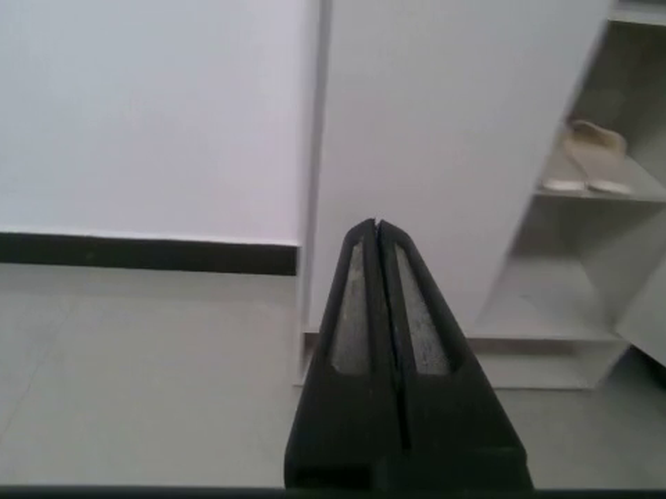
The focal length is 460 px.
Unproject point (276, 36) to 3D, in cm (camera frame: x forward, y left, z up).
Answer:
(65.0, 8.2, 30.8)

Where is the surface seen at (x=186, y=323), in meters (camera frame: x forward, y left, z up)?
(0.784, 0.257, -0.130)

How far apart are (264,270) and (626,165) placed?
633 mm

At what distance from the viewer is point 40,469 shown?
0.59 metres

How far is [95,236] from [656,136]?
934mm

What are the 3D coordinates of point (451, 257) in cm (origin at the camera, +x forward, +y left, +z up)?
(56.3, -14.8, -1.0)

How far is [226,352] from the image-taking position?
753 mm

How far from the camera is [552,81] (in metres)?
0.43

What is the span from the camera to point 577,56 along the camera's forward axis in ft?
1.38

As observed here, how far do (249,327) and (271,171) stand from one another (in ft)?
0.91

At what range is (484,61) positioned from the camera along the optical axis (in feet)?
1.37

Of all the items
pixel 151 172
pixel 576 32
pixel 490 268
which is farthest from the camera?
pixel 151 172

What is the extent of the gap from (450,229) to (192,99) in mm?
445

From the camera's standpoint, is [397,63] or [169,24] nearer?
[397,63]

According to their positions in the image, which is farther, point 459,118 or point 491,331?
point 491,331

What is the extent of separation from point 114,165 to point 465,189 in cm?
57.7

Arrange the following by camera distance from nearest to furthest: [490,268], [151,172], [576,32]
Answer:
[576,32] → [490,268] → [151,172]

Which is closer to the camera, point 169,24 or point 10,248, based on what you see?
point 169,24

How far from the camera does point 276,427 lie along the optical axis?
668 millimetres

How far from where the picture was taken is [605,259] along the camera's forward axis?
2.389 feet

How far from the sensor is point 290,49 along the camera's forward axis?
660 millimetres

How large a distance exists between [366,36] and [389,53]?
0.99 inches

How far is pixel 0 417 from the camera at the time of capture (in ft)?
2.10
